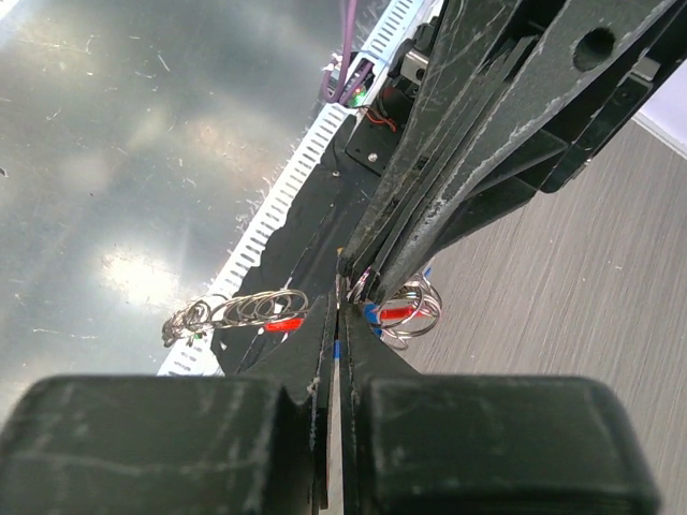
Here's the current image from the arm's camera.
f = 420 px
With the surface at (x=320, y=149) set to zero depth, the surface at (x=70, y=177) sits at -7.8 cm.
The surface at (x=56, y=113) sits 44.0 cm from the camera.
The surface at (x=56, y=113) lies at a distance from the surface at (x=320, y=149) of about 28.6 cm.
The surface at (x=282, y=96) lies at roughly 51.0 cm from the camera.
